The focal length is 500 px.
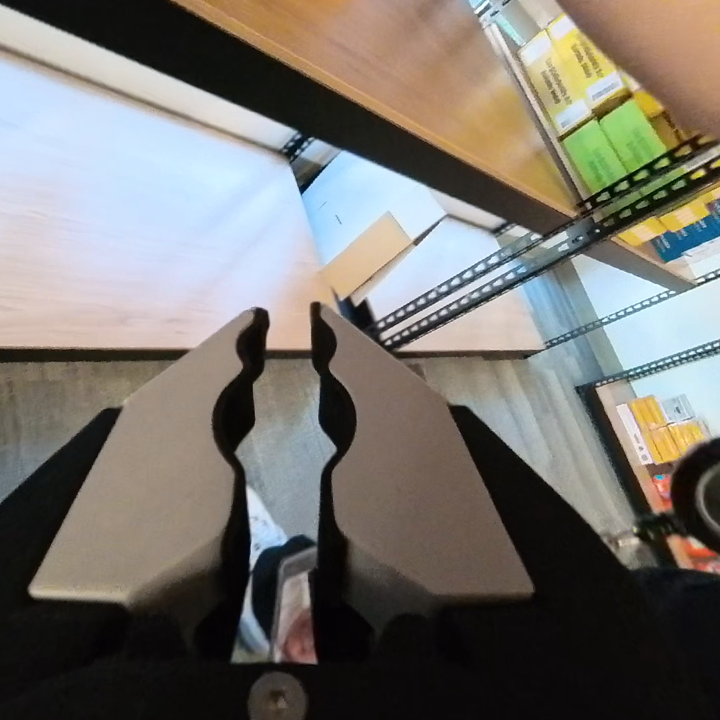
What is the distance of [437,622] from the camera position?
2.55 inches

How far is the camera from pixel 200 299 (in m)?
0.967

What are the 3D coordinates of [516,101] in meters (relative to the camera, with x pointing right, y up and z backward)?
(0.284, 0.486, -0.985)

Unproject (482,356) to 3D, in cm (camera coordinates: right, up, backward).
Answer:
(46.2, 1.4, -206.0)

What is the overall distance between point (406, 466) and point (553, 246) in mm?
1147

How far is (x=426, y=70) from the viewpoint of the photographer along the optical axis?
25.01 inches

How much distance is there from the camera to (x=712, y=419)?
276.6 centimetres

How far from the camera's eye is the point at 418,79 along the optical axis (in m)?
0.598

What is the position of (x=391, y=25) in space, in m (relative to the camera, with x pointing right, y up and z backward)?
(0.033, 0.404, -0.610)

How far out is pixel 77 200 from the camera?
83.8 cm

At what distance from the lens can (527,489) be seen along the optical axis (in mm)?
83

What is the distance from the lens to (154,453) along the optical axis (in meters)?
0.081

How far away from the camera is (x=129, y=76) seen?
3.262ft
